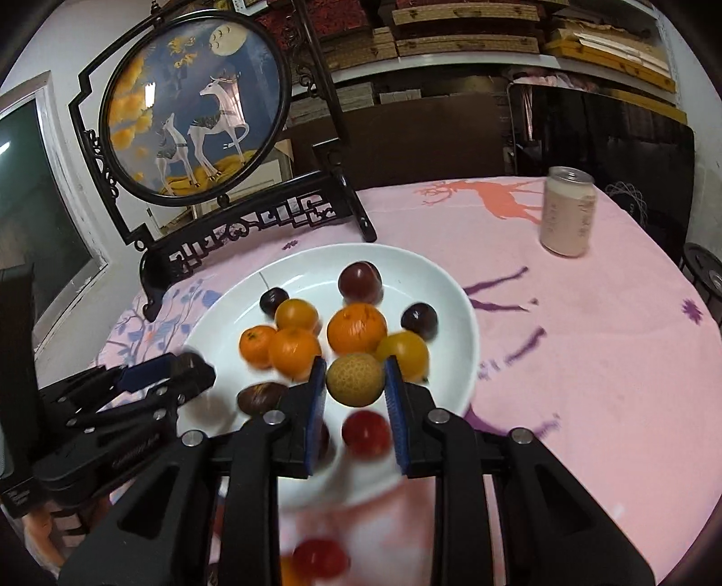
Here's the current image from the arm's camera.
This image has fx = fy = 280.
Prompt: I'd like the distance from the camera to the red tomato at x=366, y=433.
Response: 13.9 centimetres

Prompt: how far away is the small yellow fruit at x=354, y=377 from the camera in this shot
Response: 10.5 centimetres

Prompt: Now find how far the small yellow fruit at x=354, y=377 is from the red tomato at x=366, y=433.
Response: 5.6 centimetres

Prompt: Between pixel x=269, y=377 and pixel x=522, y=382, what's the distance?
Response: 20.0 centimetres

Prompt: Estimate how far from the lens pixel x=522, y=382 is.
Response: 16.4 centimetres

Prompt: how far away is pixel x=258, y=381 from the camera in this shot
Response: 21.9 centimetres

